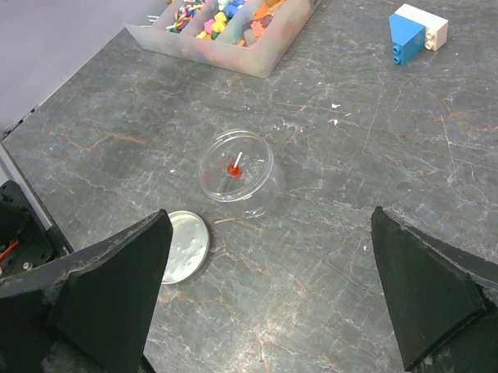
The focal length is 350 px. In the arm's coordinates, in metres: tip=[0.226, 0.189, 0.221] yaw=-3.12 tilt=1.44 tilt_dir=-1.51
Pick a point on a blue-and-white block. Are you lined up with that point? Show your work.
Blue-and-white block: at (406, 29)
Where the gripper would land if lowered straight down: (342, 311)
Gap right in the picture ~ 0.114 m
Gap up in the picture ~ 0.304 m
Picture right, in the arm's axes = (cos(yaw), sin(yaw)) = (cos(-3.12), sin(-3.12)) = (-1.000, -0.022)
Picture up, in the arm's axes = (-sin(yaw), cos(yaw)) = (0.022, -1.000)
Move = gap right * picture right + gap up * picture up = 0.114 * (-1.000, -0.022) + 0.304 * (0.022, -1.000) = (-0.107, -0.307) m
New position = tip + move = (0.226, 0.189) + (-0.107, -0.307) = (0.119, -0.118) m
Length of the move = sqrt((-0.107)**2 + (-0.307)**2) = 0.325 m
Lined up (within 0.02 m)? 0.325 >= 0.02, so no
